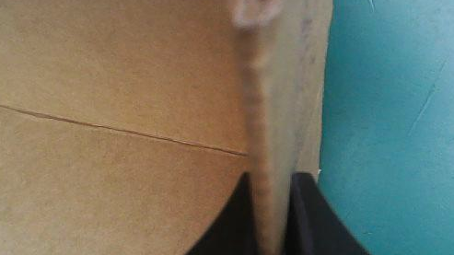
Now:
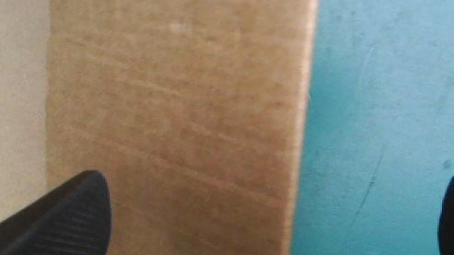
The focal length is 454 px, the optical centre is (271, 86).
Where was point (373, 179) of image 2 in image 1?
[433, 87]
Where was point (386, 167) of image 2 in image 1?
[448, 75]
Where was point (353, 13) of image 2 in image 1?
out of view
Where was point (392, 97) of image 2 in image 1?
out of view
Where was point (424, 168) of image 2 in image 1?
out of view
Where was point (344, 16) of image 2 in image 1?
out of view
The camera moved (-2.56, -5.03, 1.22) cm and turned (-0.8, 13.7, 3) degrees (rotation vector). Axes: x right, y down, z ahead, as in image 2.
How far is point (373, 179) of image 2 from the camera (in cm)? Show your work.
In image 1: (433, 87)
Lens distortion: small
With the camera's turn undone = (433, 87) rotated by (0.8, -13.7, -3) degrees = (318, 75)
Parallax in y = 75 − 179 = -104 px
Pixels from centre = 75 − 86 = -11 px
Depth = (focal length × move down − pixels from centre × move ahead) ÷ parallax = (454 × (-5.03) − (-11) × 1.22) ÷ (-104) = (-2283.62 − (-13.42)) ÷ (-104) = -2270.2 ÷ (-104) = 21.8 cm
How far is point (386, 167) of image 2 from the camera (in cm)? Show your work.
In image 1: (448, 75)
Lens distortion: small
With the camera's turn undone = (448, 75) rotated by (0.8, -13.7, -3) degrees = (331, 64)
Parallax in y = 64 − 167 = -103 px
Pixels from centre = 64 − 86 = -22 px
Depth = (focal length × move down − pixels from centre × move ahead) ÷ parallax = (454 × (-5.03) − (-22) × 1.22) ÷ (-103) = (-2283.62 − (-26.84)) ÷ (-103) = -2256.78 ÷ (-103) = 21.9 cm
